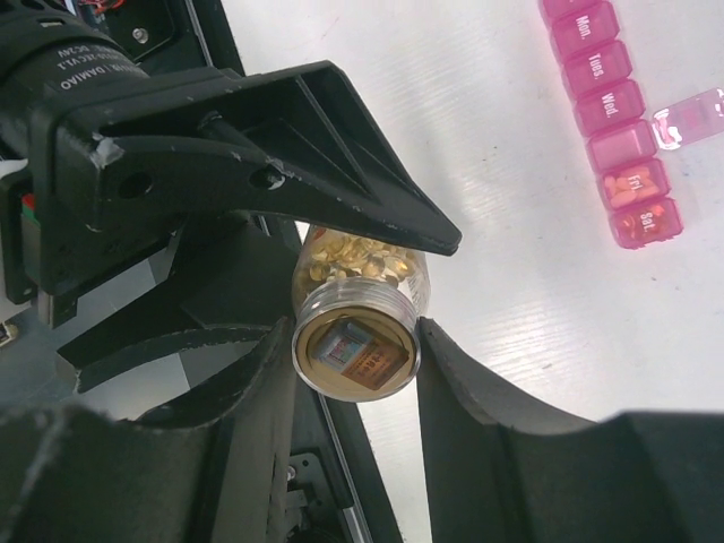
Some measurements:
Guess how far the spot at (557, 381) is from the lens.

roughly 35.1 cm

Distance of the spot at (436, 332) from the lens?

roughly 13.0 cm

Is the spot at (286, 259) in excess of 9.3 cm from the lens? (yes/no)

yes

